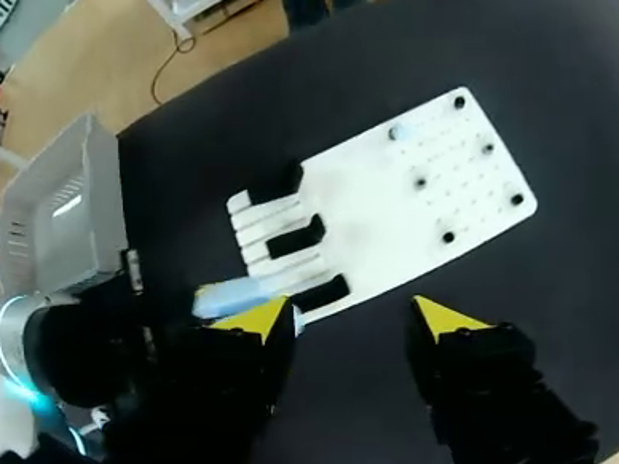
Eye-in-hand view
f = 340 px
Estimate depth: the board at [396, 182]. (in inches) approx. 12.9 inches
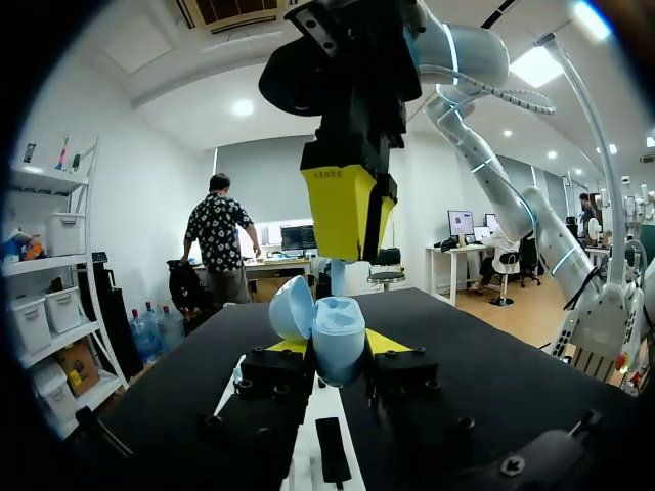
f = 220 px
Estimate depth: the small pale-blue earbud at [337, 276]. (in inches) approx. 4.2 inches
